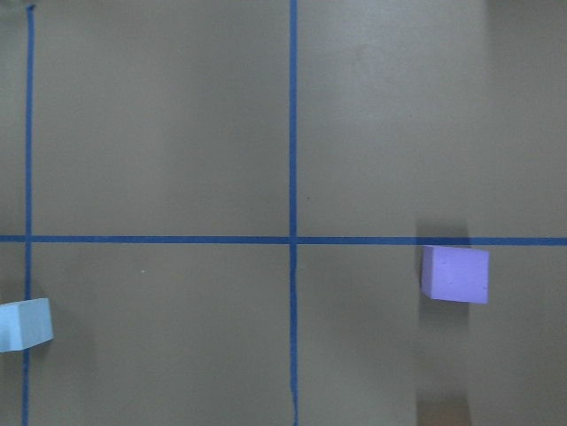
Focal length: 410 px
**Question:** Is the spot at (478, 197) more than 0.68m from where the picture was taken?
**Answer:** No

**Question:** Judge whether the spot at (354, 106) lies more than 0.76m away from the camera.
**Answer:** No

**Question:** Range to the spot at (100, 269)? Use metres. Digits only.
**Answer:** 0.540

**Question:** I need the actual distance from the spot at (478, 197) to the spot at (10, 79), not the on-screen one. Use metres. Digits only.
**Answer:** 0.639

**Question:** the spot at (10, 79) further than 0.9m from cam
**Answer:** No

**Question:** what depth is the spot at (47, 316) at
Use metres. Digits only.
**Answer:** 0.544

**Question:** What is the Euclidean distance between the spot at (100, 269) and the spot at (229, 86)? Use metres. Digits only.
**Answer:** 0.293

